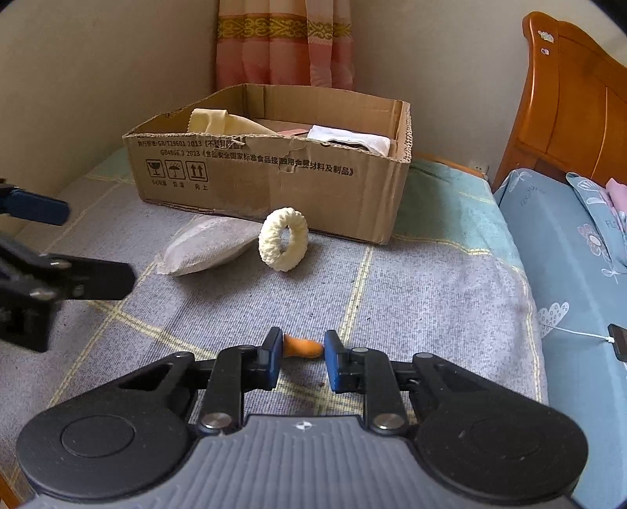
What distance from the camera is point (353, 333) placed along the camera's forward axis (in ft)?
0.573

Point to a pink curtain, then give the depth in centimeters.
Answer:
(282, 43), 52.4 centimeters

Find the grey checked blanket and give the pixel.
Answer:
[431,298]

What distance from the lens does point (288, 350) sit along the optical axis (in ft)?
0.503

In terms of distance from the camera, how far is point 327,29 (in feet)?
1.743

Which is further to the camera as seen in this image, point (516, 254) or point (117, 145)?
point (117, 145)

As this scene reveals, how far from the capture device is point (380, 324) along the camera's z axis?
0.588 ft

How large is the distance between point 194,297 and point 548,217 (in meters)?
0.778

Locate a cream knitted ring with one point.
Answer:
(283, 245)

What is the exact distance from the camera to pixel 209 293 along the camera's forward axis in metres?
0.190

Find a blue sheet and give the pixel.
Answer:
[580,274]

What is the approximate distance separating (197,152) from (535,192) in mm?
847

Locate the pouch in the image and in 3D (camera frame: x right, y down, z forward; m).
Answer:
[208, 245], at (-0.063, -0.016, 0.182)

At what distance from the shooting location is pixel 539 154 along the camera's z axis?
67.1cm

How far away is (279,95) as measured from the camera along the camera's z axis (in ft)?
1.246

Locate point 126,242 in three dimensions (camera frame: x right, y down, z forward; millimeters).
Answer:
(-158, -24, 223)

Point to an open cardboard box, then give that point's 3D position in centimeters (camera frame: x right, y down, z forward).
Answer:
(274, 180), at (-2.3, -6.6, 21.0)

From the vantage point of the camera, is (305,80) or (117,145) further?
(305,80)

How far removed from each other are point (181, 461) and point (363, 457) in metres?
0.034

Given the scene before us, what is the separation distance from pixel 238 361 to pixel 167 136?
0.201 metres

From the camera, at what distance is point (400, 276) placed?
0.206m

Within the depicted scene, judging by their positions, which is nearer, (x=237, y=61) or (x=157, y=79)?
(x=157, y=79)

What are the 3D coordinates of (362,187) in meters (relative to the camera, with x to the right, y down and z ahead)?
(0.040, -0.057, 0.193)
